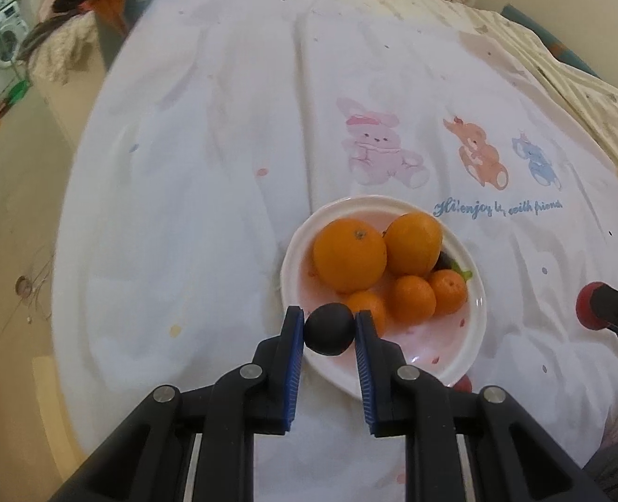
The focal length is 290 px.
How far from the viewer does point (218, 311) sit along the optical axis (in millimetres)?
212

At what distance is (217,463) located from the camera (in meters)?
0.047

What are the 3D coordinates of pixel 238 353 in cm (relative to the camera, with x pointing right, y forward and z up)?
(-5.4, 20.3, -7.7)

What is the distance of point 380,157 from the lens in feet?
1.078

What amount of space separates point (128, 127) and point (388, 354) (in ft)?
1.045

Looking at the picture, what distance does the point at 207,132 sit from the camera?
28.8 centimetres

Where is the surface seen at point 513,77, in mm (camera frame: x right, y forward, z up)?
(544, 522, 470)

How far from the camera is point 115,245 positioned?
20.7 cm

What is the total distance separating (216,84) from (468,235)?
37.2cm

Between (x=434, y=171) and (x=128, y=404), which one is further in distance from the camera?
(x=434, y=171)

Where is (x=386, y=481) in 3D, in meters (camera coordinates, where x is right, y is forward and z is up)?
(0.058, 0.170, -0.186)

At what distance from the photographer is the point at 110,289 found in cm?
19.2

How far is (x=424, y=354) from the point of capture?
23.3 centimetres

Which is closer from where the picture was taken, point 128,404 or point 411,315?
point 128,404

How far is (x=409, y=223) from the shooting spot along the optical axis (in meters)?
0.238

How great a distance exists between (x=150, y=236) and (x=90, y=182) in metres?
0.106

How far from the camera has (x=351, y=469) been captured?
17.6cm

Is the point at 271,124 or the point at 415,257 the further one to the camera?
the point at 271,124

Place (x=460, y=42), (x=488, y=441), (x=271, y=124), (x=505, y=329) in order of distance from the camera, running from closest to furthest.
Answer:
(x=488, y=441) → (x=505, y=329) → (x=271, y=124) → (x=460, y=42)

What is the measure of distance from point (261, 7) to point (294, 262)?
0.561m

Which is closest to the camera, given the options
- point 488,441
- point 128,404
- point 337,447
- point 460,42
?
point 488,441

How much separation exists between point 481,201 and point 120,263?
403mm

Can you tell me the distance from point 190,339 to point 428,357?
200 millimetres
